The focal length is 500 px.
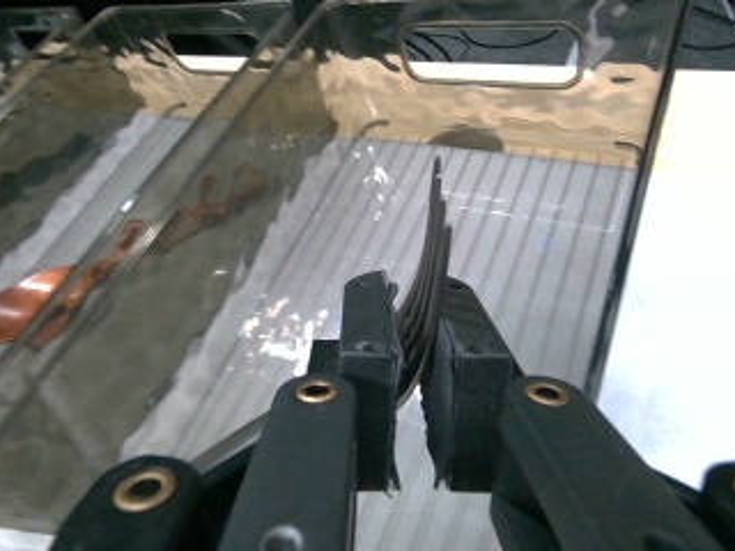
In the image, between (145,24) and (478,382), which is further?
(145,24)

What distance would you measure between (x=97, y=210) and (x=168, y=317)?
0.160 meters

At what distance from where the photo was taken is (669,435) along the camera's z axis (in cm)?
16.5

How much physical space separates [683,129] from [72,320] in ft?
0.894

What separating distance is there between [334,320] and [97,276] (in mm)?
97

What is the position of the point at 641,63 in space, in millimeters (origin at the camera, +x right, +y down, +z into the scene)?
(109, -85, 200)

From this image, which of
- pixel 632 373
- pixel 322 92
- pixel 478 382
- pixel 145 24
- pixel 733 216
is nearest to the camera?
pixel 478 382

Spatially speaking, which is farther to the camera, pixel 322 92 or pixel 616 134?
pixel 322 92

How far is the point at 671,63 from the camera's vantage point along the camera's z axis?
0.589 ft

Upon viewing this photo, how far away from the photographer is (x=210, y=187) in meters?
0.210

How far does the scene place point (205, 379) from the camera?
22.4 cm

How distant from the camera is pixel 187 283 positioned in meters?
0.213

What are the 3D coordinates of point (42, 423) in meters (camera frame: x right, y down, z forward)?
(-0.114, 0.052, 0.171)

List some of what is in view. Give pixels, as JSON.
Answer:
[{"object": "fork", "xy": [432, 258]}]

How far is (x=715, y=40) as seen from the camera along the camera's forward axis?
1.160 metres

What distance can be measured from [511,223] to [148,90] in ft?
0.902

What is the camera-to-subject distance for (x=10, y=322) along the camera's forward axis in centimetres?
26.0

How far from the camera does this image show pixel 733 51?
112.9cm
